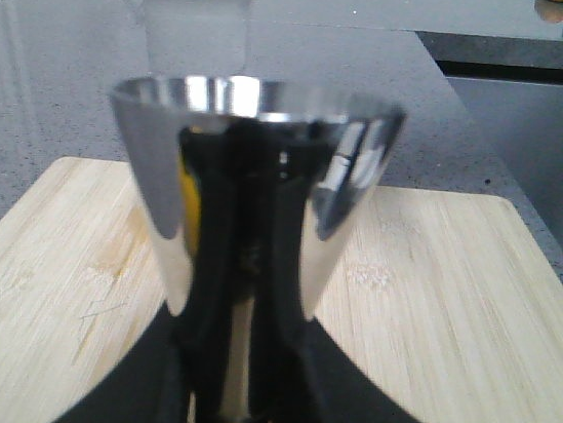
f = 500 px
Prompt: From the fingertips, how would one move along the gripper's axes to arrive at the jigger?
Response: right: 0.1 inches; up: 2.0 inches; back: 1.6 inches

